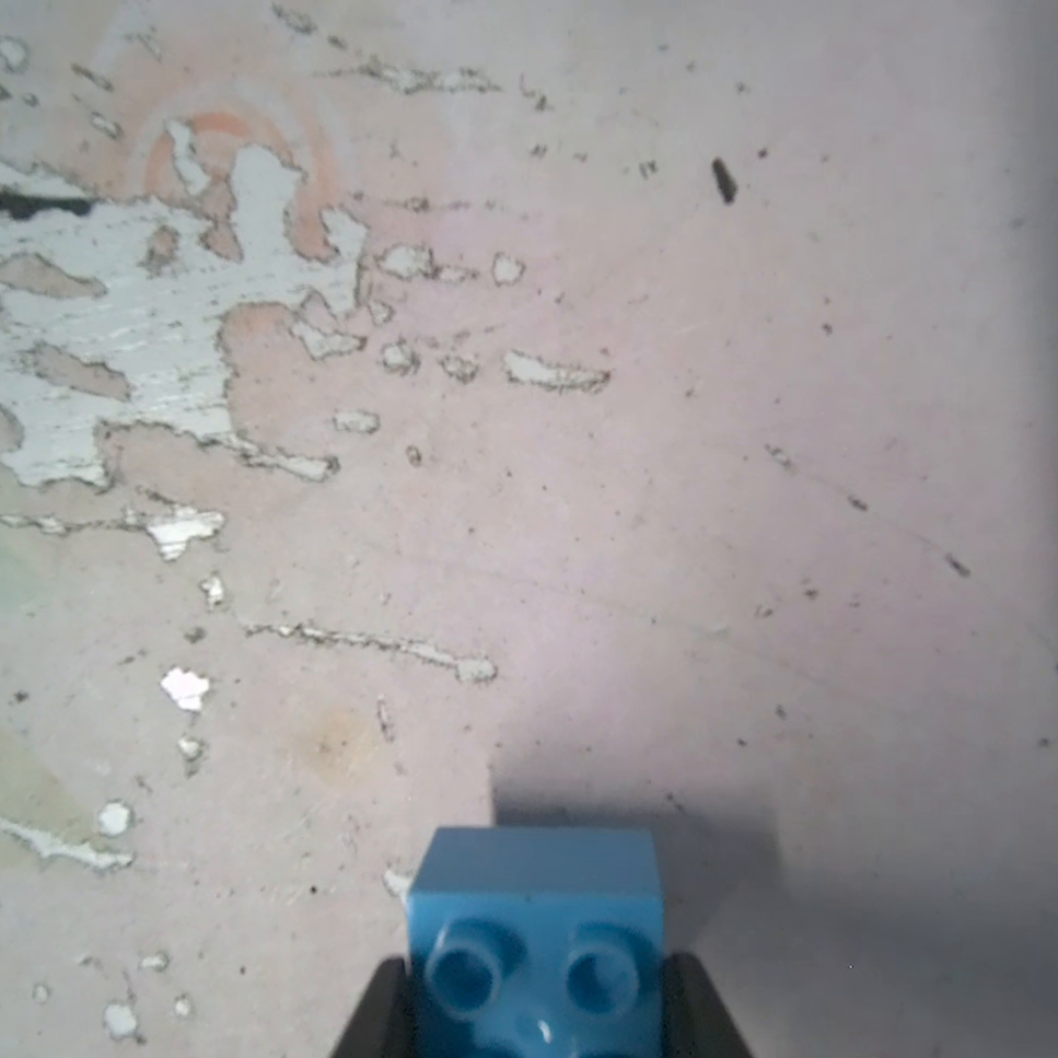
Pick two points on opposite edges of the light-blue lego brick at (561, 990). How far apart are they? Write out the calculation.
Physical size ≈ 2.9 cm
Edges: (416, 990), (658, 990)
Apparent size = 658 - 416 = 242 px
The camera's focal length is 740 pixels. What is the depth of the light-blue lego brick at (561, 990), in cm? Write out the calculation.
Depth = focal length · physical size / apparent size = 740 · 2.9 / 242 = 8.9 cm
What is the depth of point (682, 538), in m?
0.12
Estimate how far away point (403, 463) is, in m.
0.12
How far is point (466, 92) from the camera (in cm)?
11.2
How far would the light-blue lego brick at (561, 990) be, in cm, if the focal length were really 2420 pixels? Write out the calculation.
Depth = focal length · physical size / apparent size = 2420 · 2.9 / 242 = 29.0 cm
